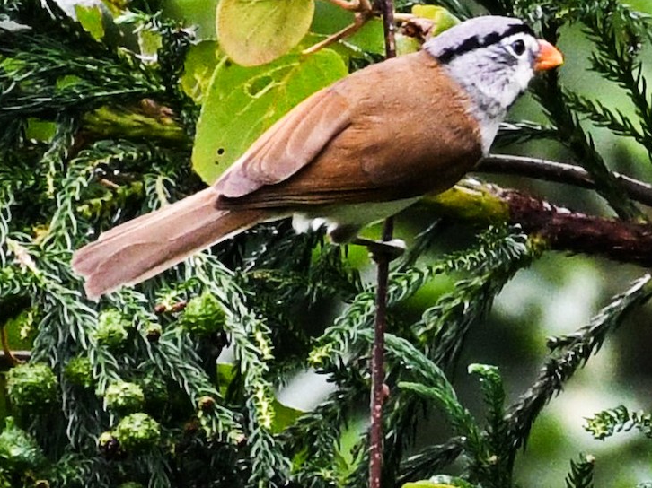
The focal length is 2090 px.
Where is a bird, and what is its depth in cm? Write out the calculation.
Position in the image: (343, 152)
Edge pixels: (84, 282), (554, 49)
Size in pixels = √((554 - 84)² + (282 - 49)²) = 525 px
Real size ≈ 17.3 cm
Distance from the camera = focal length × real size / size in pixels = 2090 × 17.3 / 525 = 68.9 cm
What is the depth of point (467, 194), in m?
0.680
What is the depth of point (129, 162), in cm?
67.4
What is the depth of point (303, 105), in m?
0.659
